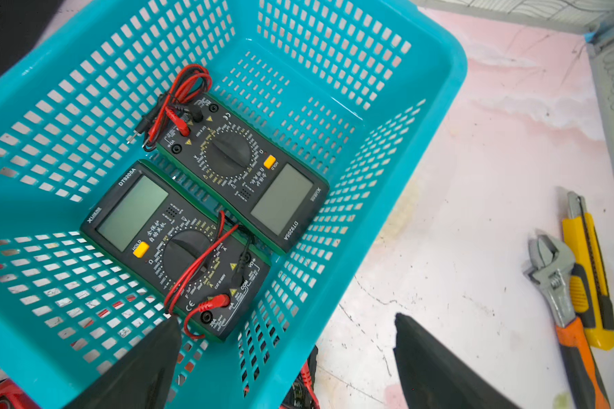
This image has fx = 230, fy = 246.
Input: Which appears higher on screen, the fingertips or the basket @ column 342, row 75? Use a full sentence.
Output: In the camera image, the basket @ column 342, row 75 appears higher than the fingertips.
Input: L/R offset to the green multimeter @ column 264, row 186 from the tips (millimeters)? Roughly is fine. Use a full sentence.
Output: The horizontal offset in the image from the tool tip to the green multimeter @ column 264, row 186 is 20 millimeters to the left.
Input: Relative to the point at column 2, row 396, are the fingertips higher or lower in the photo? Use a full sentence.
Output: In the photo, the fingertips appear higher than the point at column 2, row 396.
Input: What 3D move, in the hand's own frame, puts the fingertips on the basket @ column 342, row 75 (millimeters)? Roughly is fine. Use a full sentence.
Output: The fingertips will meet the basket @ column 342, row 75 after a gripper-frame move of 65 millimeters to the right, 89 millimeters up and 234 millimeters forward.
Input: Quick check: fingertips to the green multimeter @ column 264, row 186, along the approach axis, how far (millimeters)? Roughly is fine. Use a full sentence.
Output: The approach-axis offset between the TCP and the green multimeter @ column 264, row 186 is 148 millimeters.
